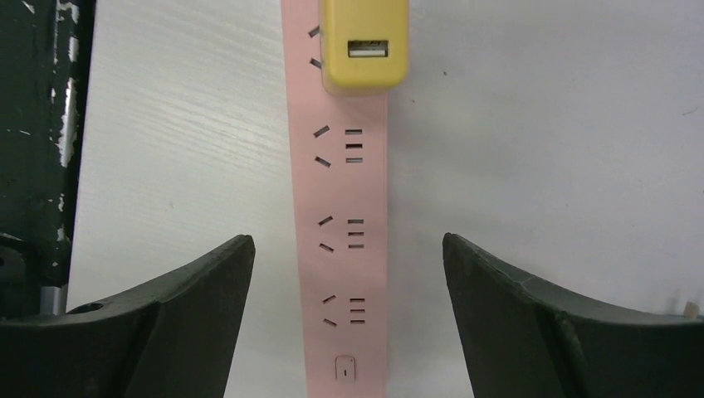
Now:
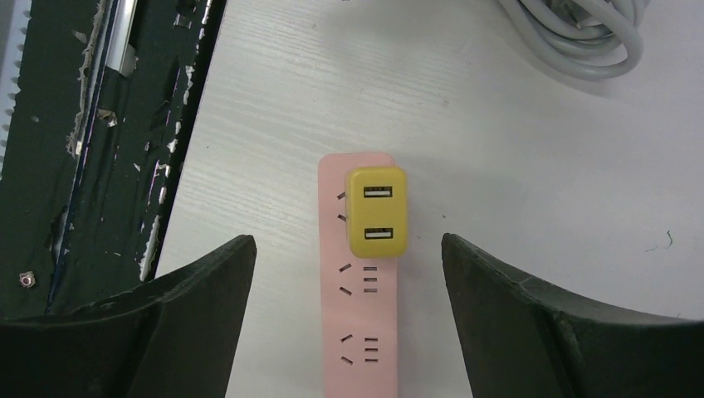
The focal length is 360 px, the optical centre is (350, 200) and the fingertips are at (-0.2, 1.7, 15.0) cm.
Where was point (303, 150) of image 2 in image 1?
out of view
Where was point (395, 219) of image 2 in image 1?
[392, 27]
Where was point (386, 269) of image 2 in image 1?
[373, 130]
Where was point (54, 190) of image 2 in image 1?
out of view
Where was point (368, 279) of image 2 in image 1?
[351, 146]
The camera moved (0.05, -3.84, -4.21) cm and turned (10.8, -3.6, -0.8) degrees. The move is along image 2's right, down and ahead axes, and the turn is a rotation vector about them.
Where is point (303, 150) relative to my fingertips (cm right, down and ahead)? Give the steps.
Match in image 1: out of view, so can't triangulate
Depth: about 22.9 cm
Right of the camera = (x - centre x) * depth / focal length = (303 - 350) * 22.9 / 360 = -3.0 cm
Down from the camera = (y - centre y) * depth / focal length = (150 - 200) * 22.9 / 360 = -3.2 cm
Offset = (right, down, depth) - fingertips = (-3.0, -3.2, 22.9) - (-0.2, 1.7, 15.0) = (-2.8, -4.9, 7.9) cm
Between the fingers? no
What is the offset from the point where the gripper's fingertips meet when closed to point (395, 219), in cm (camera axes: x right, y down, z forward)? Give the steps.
Match in image 1: (392, 27)
Lens distortion: small
Without the rotation = (392, 27) rotated by (-10.8, 3.6, 0.8) degrees = (413, 104)
Shift in y = 104 - 219 = -115 px
Pixels from centre = 104 - 200 = -96 px
Depth = (focal length * move down - pixels from centre * move ahead) / shift = (360 * (-3.84) - (-96) * (-4.21)) / (-115) = (-1382.4 - 404.16) / (-115) = -1786.56 / (-115) = 15.5 cm
Right of the camera = (x - centre x) * depth / focal length = (395 - 350) * 15.5 / 360 = 1.9 cm
Down from the camera = (y - centre y) * depth / focal length = (219 - 200) * 15.5 / 360 = 0.8 cm
Offset = (right, down, depth) - fingertips = (1.9, 0.8, 15.5) - (-0.2, 1.7, 15.0) = (2.1, -0.9, 0.5) cm
Between the fingers? maybe
